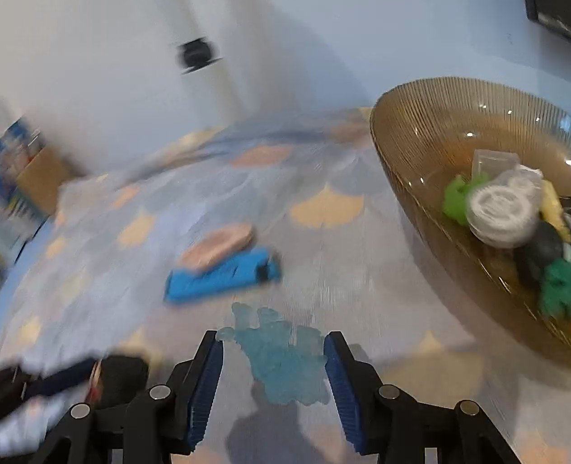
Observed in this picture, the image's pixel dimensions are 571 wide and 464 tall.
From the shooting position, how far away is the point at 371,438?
0.06 meters

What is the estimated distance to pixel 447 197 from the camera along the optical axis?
0.17 meters

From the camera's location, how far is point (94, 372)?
0.12 m

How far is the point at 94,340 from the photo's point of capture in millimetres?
177

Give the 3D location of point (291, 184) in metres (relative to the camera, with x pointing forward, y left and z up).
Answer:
(0.237, -0.005, 0.041)

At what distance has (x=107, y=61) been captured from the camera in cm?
28.6

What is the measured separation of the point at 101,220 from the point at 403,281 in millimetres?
342

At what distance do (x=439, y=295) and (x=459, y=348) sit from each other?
3.5cm

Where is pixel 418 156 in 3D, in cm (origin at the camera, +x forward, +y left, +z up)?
(18.2, -9.7, 5.7)

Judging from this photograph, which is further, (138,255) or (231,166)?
(231,166)

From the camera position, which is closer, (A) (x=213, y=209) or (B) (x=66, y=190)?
(A) (x=213, y=209)

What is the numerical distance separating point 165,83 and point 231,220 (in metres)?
0.25

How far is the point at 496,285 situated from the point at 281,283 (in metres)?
0.13

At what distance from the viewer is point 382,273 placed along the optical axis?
6.52 inches

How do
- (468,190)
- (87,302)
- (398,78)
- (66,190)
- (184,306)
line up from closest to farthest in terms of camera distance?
(468,190) → (184,306) → (87,302) → (398,78) → (66,190)

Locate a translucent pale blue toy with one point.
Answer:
[281,354]

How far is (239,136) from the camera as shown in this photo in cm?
27.2

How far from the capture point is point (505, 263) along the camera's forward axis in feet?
0.44
